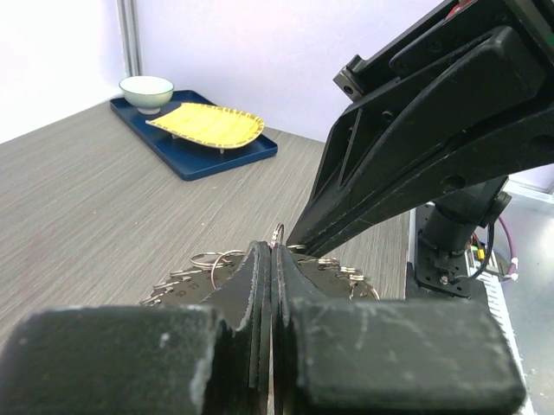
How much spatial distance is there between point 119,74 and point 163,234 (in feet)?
1.914

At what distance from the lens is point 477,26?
4.36 inches

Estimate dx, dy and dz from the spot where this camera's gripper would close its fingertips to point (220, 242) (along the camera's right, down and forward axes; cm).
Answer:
(-7.4, 2.7, 31.1)

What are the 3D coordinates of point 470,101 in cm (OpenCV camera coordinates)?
(6.5, -3.7, 11.4)

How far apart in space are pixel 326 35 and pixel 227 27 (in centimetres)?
22.3

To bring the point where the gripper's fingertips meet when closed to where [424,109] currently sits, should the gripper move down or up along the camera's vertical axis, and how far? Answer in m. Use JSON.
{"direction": "up", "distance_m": 0.055}

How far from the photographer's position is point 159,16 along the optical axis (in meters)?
0.778

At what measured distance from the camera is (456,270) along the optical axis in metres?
0.465

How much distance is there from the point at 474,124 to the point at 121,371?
5.33 inches

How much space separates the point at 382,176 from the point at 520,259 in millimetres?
503

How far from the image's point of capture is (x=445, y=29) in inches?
4.65

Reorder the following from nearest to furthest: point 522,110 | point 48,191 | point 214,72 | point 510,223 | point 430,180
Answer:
point 522,110 → point 430,180 → point 48,191 → point 510,223 → point 214,72

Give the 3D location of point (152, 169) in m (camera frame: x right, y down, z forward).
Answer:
(-0.214, -0.068, 0.582)

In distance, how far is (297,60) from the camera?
71.9 cm

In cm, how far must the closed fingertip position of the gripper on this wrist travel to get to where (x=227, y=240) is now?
32.4

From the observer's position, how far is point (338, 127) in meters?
0.187

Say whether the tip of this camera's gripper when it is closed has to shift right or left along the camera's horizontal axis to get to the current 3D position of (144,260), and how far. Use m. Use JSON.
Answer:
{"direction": "left", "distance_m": 0.161}

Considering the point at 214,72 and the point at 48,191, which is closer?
the point at 48,191

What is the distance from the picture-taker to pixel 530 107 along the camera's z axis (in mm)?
111

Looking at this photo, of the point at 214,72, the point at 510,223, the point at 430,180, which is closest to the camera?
the point at 430,180

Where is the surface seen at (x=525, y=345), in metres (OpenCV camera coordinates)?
(0.288, 0.158, 0.389)

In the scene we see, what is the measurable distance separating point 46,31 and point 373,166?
0.757 m

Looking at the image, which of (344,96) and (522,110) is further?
(344,96)

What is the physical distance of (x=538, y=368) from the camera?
0.367m

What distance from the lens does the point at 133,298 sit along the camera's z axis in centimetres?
37.3

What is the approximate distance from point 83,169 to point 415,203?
0.560 m
